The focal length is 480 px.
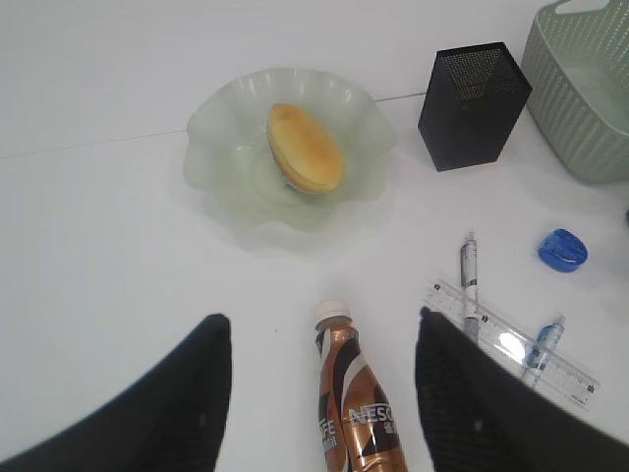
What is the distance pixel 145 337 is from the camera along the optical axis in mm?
442

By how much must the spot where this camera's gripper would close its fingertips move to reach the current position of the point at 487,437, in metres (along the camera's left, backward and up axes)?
(-0.025, 0.044, -0.002)

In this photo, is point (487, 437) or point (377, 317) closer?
point (487, 437)

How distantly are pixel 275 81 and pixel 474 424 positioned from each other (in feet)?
1.671

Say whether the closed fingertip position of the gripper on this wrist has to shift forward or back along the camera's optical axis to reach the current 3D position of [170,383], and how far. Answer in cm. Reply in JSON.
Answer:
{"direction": "back", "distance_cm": 3.5}

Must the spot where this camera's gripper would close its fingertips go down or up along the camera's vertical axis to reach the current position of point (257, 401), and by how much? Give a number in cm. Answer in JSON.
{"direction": "down", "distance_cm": 12.3}

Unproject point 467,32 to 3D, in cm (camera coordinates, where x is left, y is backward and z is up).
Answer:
(-20.8, -66.8, 25.6)

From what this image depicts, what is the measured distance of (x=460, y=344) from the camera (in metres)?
0.100

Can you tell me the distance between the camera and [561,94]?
51.1cm

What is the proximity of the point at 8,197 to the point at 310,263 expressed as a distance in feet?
1.090

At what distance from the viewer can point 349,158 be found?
0.543 metres

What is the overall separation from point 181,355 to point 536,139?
1.865ft

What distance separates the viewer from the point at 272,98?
55.4 centimetres

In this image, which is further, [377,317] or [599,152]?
[599,152]

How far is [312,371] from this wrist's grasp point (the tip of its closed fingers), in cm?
32.3

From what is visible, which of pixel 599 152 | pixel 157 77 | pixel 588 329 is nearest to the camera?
pixel 588 329

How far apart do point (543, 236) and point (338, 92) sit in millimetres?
267

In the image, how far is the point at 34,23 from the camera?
2.204ft

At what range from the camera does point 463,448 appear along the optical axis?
0.088 meters

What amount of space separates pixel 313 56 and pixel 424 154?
0.209 metres

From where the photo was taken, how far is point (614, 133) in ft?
1.512

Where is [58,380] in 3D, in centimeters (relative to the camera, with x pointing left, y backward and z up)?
(22.2, -42.2, -13.9)

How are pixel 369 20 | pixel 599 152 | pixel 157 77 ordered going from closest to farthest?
pixel 599 152 < pixel 157 77 < pixel 369 20

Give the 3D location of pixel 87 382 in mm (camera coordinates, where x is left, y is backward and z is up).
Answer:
(196, -421, -140)

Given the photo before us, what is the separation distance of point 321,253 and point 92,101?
34.8 cm

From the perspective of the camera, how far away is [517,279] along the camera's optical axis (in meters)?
0.476
